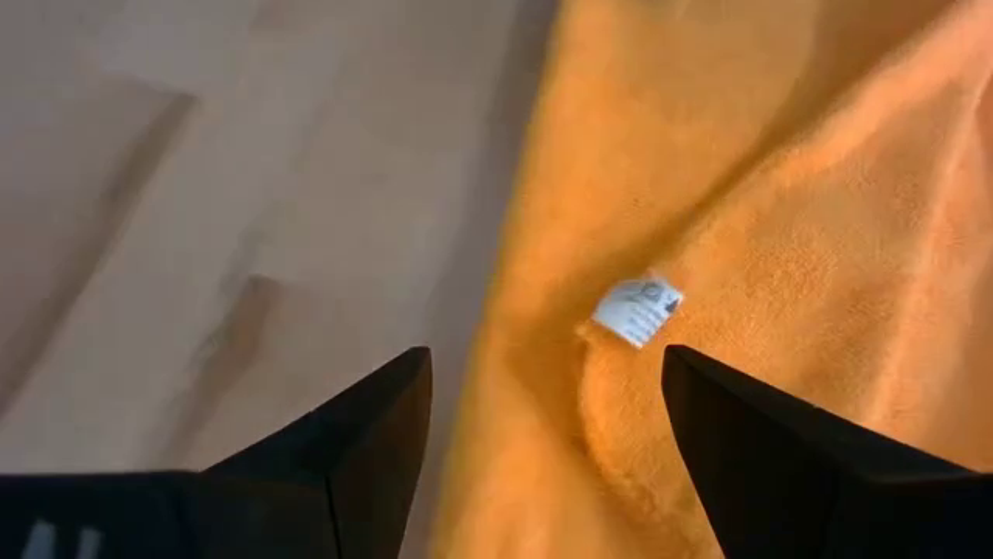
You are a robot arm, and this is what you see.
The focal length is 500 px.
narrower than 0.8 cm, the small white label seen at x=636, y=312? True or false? False
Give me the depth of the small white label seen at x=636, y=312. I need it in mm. Its depth is about 144 mm.
